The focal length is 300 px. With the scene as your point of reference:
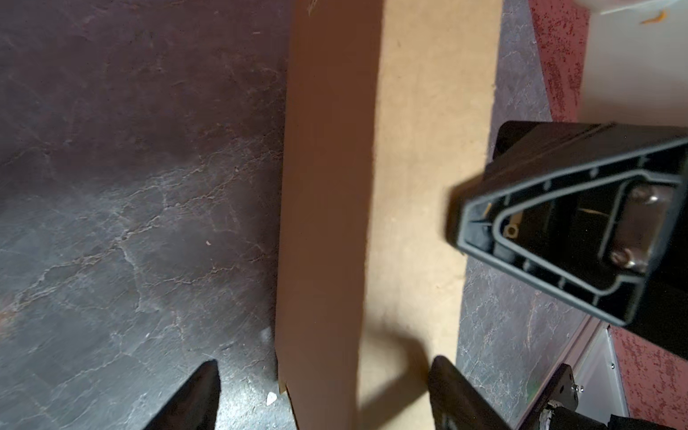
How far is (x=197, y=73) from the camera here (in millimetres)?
208

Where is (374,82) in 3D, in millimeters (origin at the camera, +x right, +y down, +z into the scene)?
(8, -34, 82)

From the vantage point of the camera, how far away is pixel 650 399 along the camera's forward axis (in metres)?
0.650

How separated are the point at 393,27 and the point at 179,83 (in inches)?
7.16

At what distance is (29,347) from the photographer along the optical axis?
154 mm

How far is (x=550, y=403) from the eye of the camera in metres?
0.468

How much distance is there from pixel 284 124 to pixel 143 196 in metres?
0.116

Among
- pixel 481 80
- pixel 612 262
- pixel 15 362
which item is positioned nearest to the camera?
pixel 481 80

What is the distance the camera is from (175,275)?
0.645 ft

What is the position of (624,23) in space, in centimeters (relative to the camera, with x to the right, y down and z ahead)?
(10.6, -6.8, 11.9)

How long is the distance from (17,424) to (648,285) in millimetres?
292

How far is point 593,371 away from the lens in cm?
59.6

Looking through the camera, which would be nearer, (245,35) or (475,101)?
(475,101)

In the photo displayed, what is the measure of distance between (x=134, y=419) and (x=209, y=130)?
7.10 inches

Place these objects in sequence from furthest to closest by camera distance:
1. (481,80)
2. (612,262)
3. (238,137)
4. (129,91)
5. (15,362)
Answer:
(238,137) > (129,91) > (15,362) > (612,262) > (481,80)

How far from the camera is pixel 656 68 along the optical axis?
4.59 inches

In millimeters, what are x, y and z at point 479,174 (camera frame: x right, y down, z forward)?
(42, -12, 96)

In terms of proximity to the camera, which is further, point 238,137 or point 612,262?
point 238,137

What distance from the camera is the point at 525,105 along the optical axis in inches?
19.64

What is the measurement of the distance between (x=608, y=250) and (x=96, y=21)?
0.285 meters

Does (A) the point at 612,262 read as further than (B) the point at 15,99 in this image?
No

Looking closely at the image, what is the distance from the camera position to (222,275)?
0.214 m

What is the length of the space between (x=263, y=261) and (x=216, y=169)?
0.074 metres
